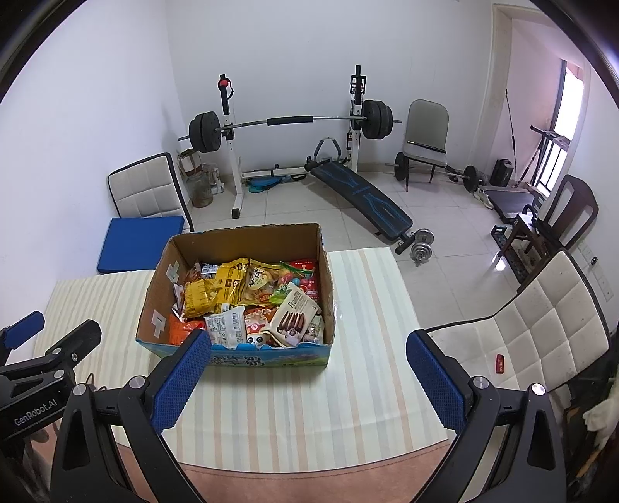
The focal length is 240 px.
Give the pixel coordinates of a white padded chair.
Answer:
(533, 329)

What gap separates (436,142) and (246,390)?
2193 mm

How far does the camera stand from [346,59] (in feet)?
4.307

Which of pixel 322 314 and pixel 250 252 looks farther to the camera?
pixel 250 252

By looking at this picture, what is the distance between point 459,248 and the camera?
1523mm

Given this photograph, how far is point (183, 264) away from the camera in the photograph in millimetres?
513

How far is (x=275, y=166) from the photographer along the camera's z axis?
6.470 ft

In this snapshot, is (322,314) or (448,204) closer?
(322,314)

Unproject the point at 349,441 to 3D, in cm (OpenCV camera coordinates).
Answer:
(6.8, 29.2, 30.4)

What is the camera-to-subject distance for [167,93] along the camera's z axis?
1.229m

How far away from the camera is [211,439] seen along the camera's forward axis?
11.90 inches

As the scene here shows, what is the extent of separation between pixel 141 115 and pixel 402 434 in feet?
6.045

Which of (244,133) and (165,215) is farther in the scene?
(244,133)

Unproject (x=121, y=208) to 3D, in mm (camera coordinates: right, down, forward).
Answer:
(-966, -275, 936)

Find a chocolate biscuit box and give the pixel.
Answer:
(292, 317)

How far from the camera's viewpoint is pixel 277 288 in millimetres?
456

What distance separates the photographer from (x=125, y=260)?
0.830 metres

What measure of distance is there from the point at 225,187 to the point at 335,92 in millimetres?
1304

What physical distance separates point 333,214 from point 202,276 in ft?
4.649
